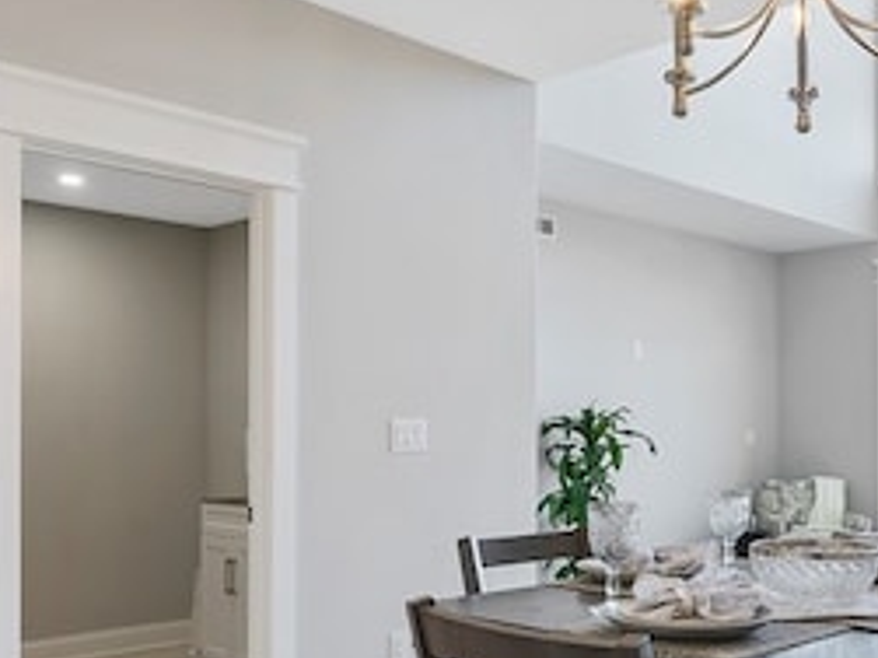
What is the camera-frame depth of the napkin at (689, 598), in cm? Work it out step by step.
Edges: (619, 606), (763, 606)
Actual size across the view ≈ 24.8 cm
Apparent size = 763 − 619 = 144 px
Focal length ≈ 1030 px
Depth = focal length × actual size ÷ apparent size = 1030 × 24.8 ÷ 144 = 177.4 cm
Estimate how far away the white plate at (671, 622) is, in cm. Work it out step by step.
Edges: (604, 619), (763, 624)
Actual size across the view ≈ 26.1 cm
Apparent size = √((763 − 604)² + (624 − 619)²) = 159 px
Depth = focal length × actual size ÷ apparent size = 1030 × 26.1 ÷ 159 = 169.1 cm
